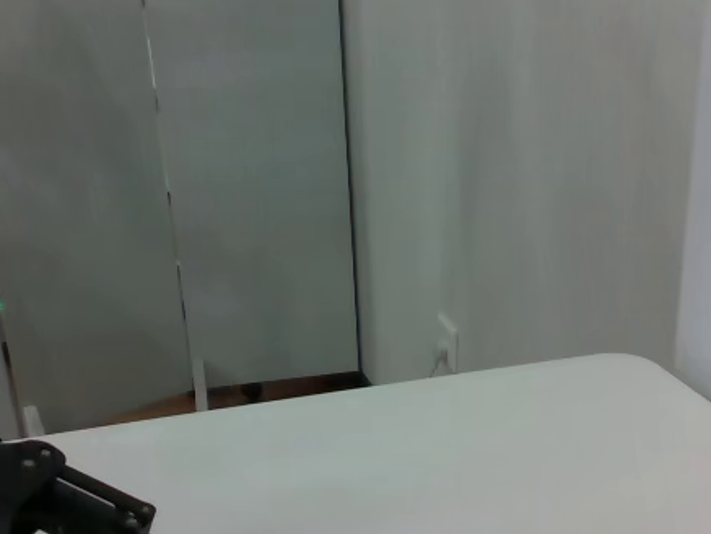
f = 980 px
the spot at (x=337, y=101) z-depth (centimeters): 170.0
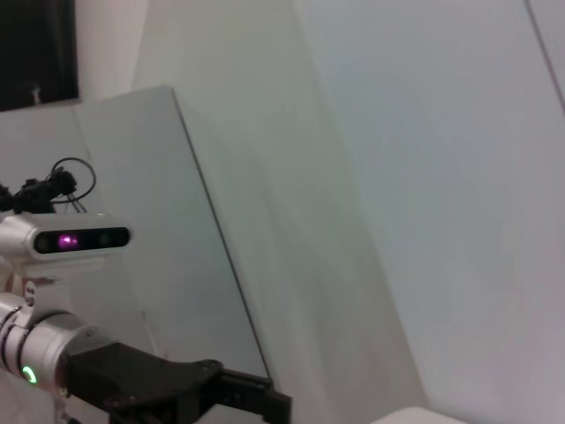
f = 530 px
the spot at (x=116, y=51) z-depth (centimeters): 198.3
